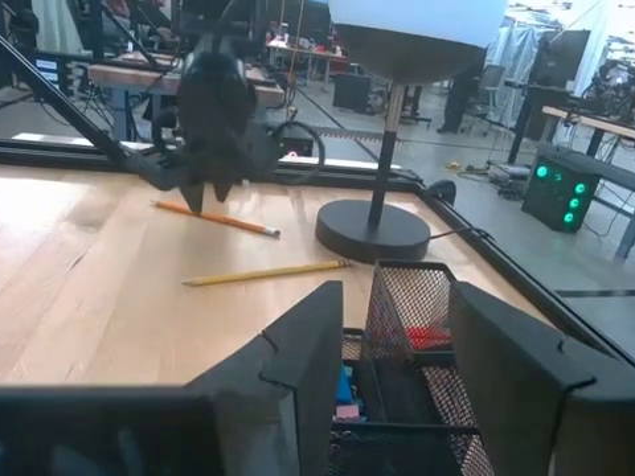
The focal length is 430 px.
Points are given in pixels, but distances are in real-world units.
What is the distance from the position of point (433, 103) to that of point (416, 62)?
15.267ft

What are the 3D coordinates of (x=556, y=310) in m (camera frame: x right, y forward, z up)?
(0.248, 0.432, -0.075)

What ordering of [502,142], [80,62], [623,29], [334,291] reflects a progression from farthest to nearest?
1. [502,142]
2. [623,29]
3. [80,62]
4. [334,291]

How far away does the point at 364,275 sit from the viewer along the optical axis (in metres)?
0.486

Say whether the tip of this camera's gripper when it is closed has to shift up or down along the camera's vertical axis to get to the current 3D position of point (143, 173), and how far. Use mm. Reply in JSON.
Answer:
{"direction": "up", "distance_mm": 80}

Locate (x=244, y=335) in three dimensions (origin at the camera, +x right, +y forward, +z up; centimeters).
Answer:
(-6.1, 36.8, -8.1)

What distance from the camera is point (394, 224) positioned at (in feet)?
1.863

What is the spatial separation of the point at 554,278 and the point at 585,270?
29.3 cm

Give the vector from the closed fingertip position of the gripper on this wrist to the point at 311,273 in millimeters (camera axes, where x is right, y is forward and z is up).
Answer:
(-24, 371, -21)

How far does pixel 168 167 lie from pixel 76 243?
14.5 cm

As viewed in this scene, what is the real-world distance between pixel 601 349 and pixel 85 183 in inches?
26.46

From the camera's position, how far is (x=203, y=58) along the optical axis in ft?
1.186

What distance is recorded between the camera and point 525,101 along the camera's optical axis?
3382 mm

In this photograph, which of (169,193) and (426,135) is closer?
(169,193)

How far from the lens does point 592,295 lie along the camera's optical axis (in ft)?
6.979

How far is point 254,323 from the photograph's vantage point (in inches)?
15.13

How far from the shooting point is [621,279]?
2329mm

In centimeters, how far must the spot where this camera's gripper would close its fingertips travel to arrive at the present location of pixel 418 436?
15.7

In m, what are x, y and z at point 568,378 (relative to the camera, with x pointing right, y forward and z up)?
(0.035, 0.059, -0.020)

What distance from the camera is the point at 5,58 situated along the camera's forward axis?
25.02 inches

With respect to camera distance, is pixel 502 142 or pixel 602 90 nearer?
pixel 602 90

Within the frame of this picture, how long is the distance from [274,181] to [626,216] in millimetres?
2894

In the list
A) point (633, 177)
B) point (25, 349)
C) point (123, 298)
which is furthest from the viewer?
point (633, 177)

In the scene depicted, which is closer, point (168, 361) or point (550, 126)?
point (168, 361)

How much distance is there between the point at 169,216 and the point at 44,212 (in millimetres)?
141

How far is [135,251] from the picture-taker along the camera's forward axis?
47.9cm

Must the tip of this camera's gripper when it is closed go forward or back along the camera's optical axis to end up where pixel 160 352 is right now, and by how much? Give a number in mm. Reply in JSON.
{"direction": "forward", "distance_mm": 231}
